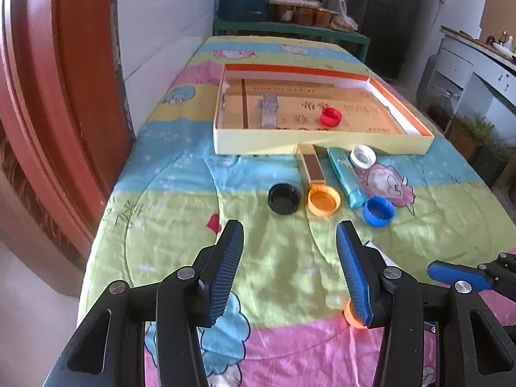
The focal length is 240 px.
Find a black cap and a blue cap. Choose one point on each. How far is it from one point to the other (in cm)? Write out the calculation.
Black cap: pixel (284, 196), depth ≈ 22.3 cm
Blue cap: pixel (378, 212), depth ≈ 22.9 cm
Difference in the image plane ≈ 9.5 cm
Depth difference = 22.9 - 22.3 = 0.6 cm
Straight-line distance = sqrt(difference in the image plane^2 + depth difference^2) = sqrt(9.5^2 + 0.6^2) = 9.5 cm
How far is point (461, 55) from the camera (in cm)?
113.5
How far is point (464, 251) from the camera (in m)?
0.201
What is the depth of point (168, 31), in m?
0.349
